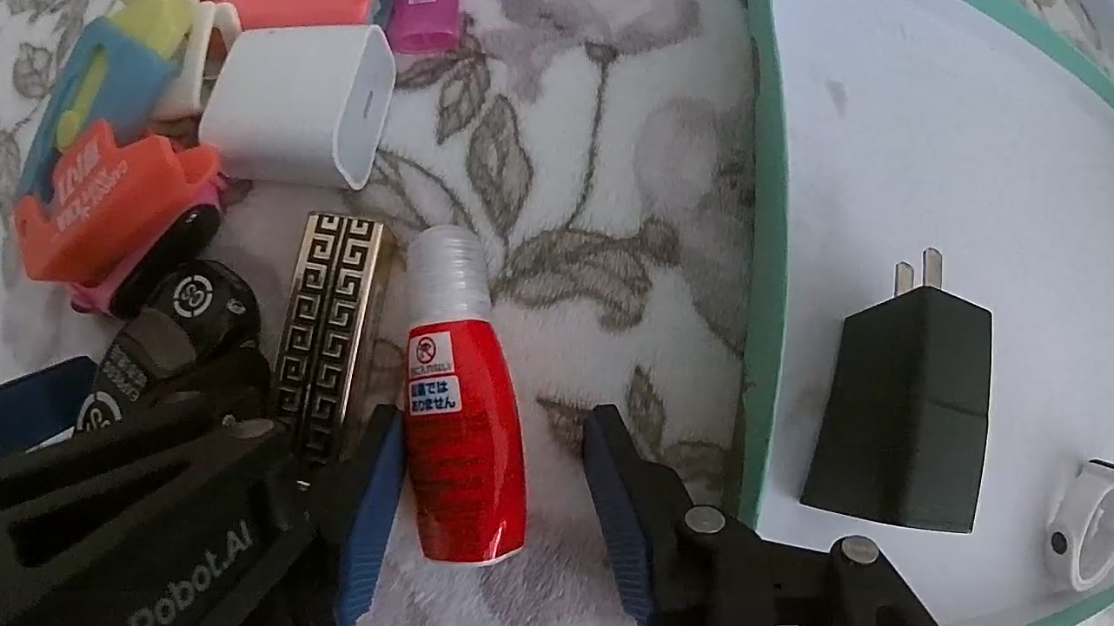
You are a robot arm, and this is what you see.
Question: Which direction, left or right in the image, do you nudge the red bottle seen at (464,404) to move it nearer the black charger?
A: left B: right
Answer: B

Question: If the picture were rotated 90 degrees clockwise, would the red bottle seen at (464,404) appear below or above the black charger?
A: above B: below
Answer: A

